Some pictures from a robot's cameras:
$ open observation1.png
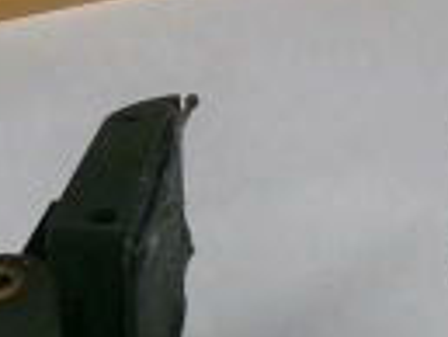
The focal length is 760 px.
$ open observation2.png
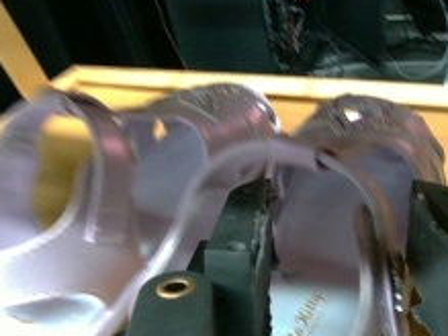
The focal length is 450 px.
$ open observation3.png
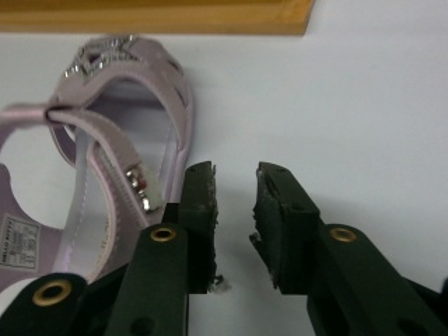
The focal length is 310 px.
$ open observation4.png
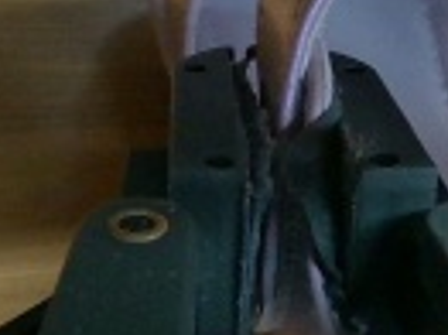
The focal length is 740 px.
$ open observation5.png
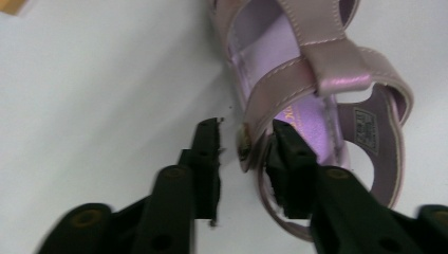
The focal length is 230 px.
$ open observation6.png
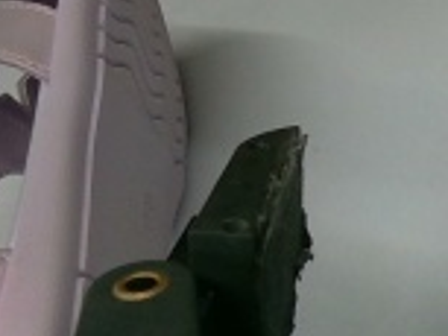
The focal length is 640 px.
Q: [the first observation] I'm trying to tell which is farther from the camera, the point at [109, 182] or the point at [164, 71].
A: That's the point at [164, 71].
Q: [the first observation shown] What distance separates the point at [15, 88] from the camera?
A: About 8.6 in.
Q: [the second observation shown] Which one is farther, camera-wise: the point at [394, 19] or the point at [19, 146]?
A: I'd go with the point at [394, 19].
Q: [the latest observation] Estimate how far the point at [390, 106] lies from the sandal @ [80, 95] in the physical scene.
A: roughly 3.6 in
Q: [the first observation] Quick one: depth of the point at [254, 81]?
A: I'd say 9.3 in.
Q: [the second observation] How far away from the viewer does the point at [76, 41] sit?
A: The depth is 61.4 in.
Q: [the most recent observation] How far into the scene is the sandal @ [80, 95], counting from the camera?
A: Its depth is about 5.4 in.
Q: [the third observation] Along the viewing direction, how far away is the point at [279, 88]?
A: I'd estimate 6.7 in.
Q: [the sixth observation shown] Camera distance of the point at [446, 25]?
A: That's 7.8 in.
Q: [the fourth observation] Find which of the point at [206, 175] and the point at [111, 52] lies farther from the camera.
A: The farther one is the point at [111, 52].
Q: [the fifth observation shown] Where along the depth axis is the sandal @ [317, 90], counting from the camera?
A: About 2.9 in.
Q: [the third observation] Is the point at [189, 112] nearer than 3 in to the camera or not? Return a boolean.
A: False
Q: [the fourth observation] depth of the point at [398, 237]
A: It's 3.2 in away.
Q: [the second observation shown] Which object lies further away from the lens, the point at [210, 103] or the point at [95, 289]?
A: The point at [210, 103] is more distant.
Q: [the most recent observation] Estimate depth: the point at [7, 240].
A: Looks like 8.3 in.
